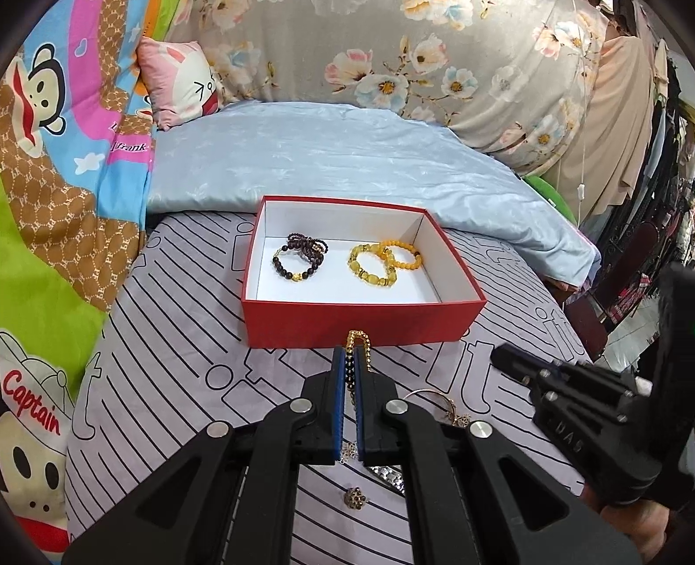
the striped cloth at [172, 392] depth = 7.3 inches
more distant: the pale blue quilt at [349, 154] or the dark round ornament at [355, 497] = The pale blue quilt
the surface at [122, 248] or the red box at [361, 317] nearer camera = The red box at [361, 317]
